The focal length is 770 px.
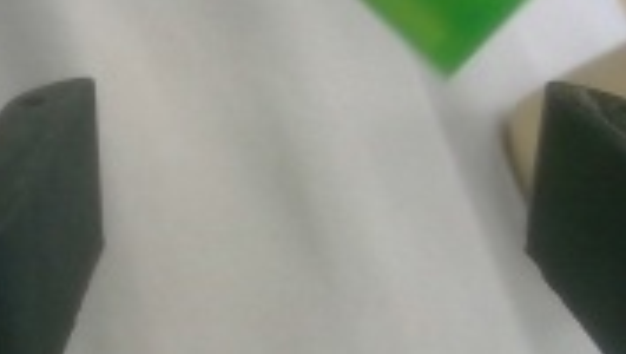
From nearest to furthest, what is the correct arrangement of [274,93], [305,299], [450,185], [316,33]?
[305,299] → [274,93] → [316,33] → [450,185]

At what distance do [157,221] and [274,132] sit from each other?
0.172 feet

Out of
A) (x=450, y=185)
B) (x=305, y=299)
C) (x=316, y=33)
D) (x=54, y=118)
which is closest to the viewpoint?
(x=54, y=118)

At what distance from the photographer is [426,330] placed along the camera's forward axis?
23.9 cm

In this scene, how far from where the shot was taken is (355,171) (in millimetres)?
244

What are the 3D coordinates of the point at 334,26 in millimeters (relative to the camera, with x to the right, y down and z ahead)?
(7, -52, 265)

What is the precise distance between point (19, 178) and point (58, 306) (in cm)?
1.7

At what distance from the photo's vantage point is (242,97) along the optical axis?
0.221m

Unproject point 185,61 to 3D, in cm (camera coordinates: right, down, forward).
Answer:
(-3.6, -3.2, 21.0)

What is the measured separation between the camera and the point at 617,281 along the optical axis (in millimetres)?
87

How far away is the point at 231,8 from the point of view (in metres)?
0.231

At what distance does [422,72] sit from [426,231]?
0.220ft

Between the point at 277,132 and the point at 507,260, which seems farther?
the point at 507,260

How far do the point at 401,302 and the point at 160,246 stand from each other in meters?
0.084

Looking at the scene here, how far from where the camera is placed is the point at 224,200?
0.202 meters

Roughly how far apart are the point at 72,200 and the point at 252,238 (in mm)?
121

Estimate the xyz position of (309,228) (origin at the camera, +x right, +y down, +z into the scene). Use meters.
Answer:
(-0.002, 0.014, 0.221)

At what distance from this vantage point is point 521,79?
348 mm

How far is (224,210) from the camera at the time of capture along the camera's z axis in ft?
0.660

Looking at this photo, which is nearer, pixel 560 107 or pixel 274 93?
pixel 560 107

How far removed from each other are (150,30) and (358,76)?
0.276 ft

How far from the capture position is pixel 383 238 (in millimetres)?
242
